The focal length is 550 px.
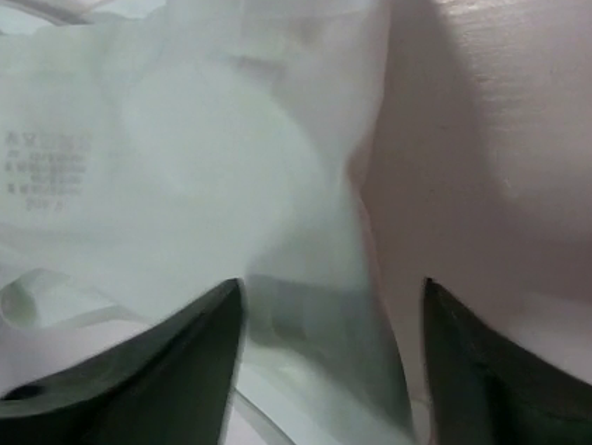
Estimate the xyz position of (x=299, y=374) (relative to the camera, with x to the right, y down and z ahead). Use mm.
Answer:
(1, 40, 147)

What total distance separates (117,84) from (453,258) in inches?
4.84

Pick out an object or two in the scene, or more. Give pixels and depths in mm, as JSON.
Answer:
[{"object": "bra", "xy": [171, 173], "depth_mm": 175}]

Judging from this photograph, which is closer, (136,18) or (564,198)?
(564,198)

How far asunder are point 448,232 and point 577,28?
6.5 centimetres

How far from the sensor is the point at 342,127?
134 millimetres

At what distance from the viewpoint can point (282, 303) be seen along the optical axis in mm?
148

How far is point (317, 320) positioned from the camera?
0.14m

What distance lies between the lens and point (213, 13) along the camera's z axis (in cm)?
15.2

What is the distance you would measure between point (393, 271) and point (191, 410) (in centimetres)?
9.0

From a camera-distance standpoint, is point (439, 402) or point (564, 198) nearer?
point (439, 402)

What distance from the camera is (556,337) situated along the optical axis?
155 millimetres

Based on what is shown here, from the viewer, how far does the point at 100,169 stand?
19.6cm

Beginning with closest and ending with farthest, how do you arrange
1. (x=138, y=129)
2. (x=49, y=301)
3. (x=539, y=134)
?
(x=539, y=134) < (x=138, y=129) < (x=49, y=301)

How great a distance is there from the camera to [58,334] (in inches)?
11.83

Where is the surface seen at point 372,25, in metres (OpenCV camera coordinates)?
(0.019, -0.048, 0.134)

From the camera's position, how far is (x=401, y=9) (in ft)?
0.49

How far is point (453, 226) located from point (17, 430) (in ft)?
0.43
